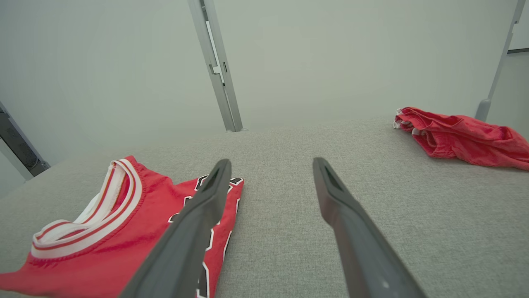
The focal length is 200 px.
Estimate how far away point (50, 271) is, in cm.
19.1
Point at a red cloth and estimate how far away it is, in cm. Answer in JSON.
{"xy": [458, 136], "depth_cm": 26.6}
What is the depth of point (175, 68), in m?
0.752
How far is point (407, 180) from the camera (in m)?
0.266
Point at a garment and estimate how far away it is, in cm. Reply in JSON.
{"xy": [103, 231], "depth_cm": 22.3}
